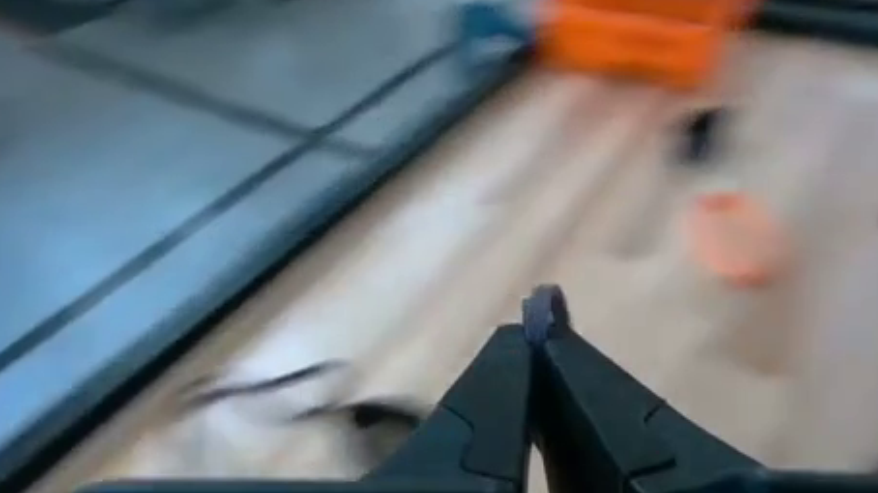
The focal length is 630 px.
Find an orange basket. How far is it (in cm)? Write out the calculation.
Location: (656, 28)
Endpoints: (541, 5), (728, 36)
Size in pixels = √((728 − 541)² + (36 − 5)²) = 190 px
Physical size ≈ 15.6 cm
Distance from the camera = focal length × physical size / size in pixels = 630 × 15.6 / 190 = 51.7 cm
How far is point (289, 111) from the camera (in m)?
2.429
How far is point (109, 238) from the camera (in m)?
1.902
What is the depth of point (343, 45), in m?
2.856
